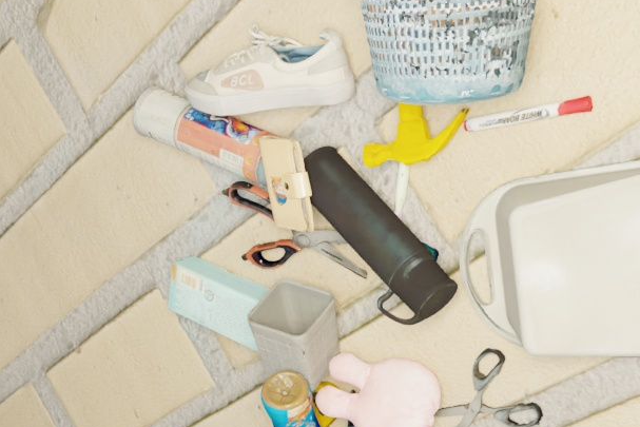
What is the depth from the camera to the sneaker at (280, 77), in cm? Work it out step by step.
Edges: (185, 85), (350, 67)
Actual span across the line of sight ~ 20.5 cm
Span in pixels = sqrt((350 - 185)**2 + (85 - 67)**2) = 166 px
Focal length ~ 970 px
Distance from the camera = focal length * actual span / span in pixels = 970 * 20.5 / 166 = 119.8 cm
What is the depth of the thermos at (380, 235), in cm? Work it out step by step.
Edges: (314, 149), (430, 316)
Actual span across the line of sight ~ 24.4 cm
Span in pixels = sqrt((430 - 314)**2 + (316 - 149)**2) = 203 px
Distance from the camera = focal length * actual span / span in pixels = 970 * 24.4 / 203 = 116.6 cm
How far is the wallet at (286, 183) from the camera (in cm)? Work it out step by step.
Edges: (279, 136), (296, 231)
Actual span across the line of sight ~ 11.8 cm
Span in pixels = sqrt((296 - 279)**2 + (231 - 136)**2) = 97 px
Distance from the camera = focal length * actual span / span in pixels = 970 * 11.8 / 97 = 118.0 cm
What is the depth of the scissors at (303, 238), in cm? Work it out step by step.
Edges: (223, 192), (366, 275)
Actual span across the line of sight ~ 21.7 cm
Span in pixels = sqrt((366 - 223)**2 + (275 - 192)**2) = 165 px
Distance from the camera = focal length * actual span / span in pixels = 970 * 21.7 / 165 = 127.6 cm
